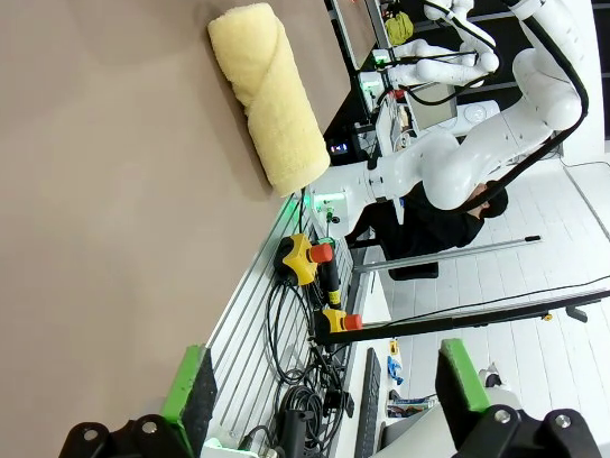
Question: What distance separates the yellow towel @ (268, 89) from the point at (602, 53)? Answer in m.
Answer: about 4.57 m

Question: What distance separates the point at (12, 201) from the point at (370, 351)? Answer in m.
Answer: about 1.08 m

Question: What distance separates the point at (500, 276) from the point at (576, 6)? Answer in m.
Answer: about 2.99 m

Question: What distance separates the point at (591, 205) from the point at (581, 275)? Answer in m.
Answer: about 0.93 m

